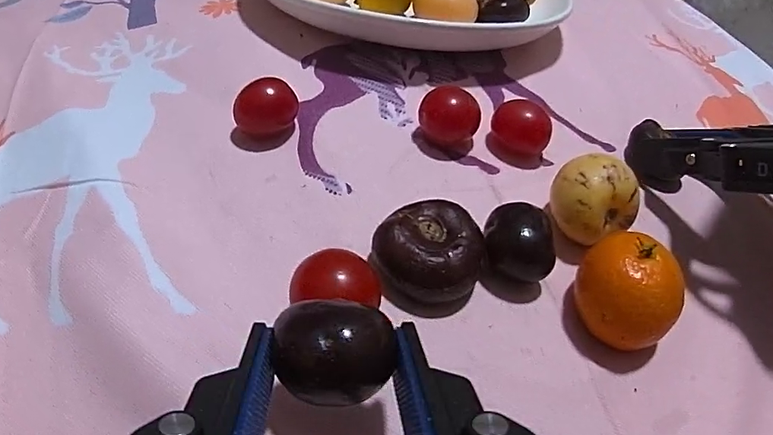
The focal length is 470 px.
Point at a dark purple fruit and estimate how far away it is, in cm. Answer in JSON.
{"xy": [335, 351], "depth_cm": 10.4}
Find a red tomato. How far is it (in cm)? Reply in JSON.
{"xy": [335, 277], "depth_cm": 14.2}
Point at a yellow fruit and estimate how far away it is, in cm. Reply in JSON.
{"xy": [595, 199], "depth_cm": 16.6}
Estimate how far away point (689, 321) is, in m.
0.159
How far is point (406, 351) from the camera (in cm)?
10.3
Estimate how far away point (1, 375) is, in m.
0.136
